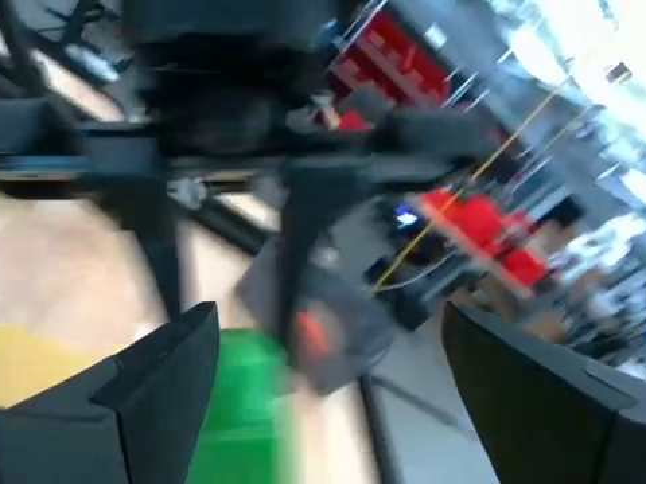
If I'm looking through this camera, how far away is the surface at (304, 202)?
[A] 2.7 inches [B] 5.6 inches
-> [B] 5.6 inches
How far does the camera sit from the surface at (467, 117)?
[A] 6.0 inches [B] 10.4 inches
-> [A] 6.0 inches
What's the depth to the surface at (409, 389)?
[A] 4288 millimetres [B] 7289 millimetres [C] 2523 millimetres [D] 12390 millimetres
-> [C] 2523 millimetres
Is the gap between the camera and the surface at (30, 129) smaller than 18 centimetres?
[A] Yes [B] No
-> [A] Yes
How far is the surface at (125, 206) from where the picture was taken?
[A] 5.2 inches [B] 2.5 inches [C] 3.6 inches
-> [A] 5.2 inches
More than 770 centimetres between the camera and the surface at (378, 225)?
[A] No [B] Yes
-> [A] No
